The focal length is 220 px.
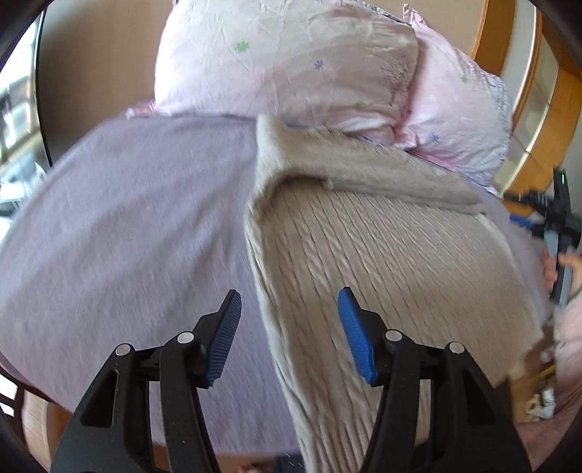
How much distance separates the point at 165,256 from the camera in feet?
0.441

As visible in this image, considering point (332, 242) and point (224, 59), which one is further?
point (224, 59)

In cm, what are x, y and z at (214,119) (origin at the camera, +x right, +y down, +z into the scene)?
(-12.1, -19.8, 33.2)

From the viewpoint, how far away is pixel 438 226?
0.237 m

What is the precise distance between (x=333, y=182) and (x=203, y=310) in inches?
7.16

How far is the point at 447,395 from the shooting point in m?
0.043

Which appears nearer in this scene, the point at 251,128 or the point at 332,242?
the point at 332,242

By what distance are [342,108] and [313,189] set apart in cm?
24.1

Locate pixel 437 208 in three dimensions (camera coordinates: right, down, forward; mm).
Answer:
(223, -41, 274)

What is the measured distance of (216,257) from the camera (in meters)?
0.147

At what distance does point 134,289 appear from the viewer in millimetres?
116

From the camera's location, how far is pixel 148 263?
0.423ft

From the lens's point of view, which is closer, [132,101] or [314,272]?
[314,272]

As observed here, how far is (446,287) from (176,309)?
8.62 inches

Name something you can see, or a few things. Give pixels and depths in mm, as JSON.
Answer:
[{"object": "beige knitted sweater", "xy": [382, 247], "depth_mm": 182}, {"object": "bed", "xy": [127, 218], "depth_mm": 149}]

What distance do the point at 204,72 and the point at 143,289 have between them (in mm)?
351

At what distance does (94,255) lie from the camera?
11.9cm

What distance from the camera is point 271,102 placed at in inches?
13.05
